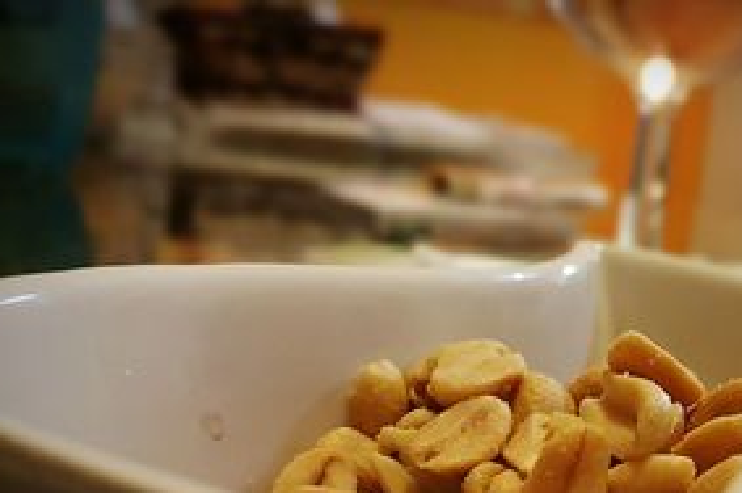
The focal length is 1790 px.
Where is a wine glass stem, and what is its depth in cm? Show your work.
Pixel: (648, 179)
Endpoints: (638, 247), (659, 103)
Size in pixels = √((659 − 638)² + (247 − 103)²) = 146 px
True size ≈ 4.4 cm
Distance = focal length × true size ÷ size in pixels = 1790 × 4.4 ÷ 146 = 53.9 cm
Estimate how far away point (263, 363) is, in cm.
23.5
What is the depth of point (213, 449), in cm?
22.7
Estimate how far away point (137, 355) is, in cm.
21.8
